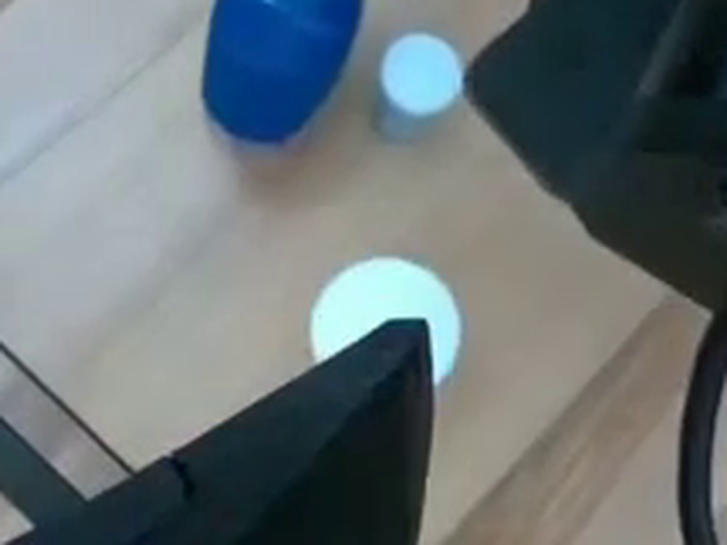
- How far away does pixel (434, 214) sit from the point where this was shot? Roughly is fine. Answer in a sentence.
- From the lens, pixel (434, 214) is about 16 inches away.
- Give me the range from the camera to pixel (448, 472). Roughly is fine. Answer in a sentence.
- Relative to the camera, pixel (448, 472) sits at a depth of 16 inches.
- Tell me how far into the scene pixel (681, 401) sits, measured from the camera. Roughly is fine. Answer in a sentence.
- The camera is separated from pixel (681, 401) by 18 inches.
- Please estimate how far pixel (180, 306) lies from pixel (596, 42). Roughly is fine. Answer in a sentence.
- As the crow flies, pixel (180, 306) to pixel (596, 42) is 8 inches.
